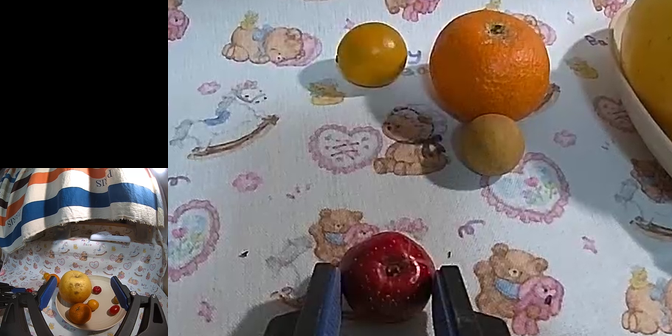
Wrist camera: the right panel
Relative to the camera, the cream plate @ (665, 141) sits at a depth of 0.145m.
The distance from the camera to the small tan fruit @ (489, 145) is 0.159m.
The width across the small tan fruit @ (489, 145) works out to 0.024m.
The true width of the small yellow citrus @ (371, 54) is 0.031m.
